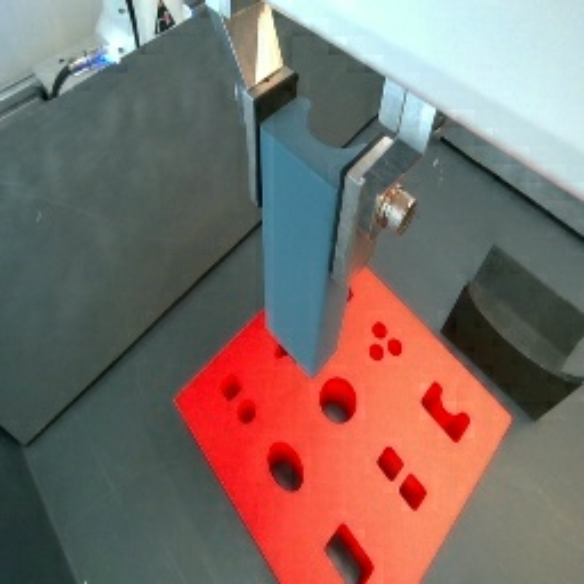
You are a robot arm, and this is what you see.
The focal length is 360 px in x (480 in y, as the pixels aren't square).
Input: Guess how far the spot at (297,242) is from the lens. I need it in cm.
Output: 14.1 centimeters
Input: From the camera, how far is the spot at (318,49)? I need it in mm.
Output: 489 millimeters
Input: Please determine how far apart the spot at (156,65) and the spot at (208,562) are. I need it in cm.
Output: 38.7 centimeters
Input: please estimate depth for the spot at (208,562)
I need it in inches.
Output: 12.7 inches
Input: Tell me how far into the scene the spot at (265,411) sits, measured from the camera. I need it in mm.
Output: 332 millimeters
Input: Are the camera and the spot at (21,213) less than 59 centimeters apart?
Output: yes
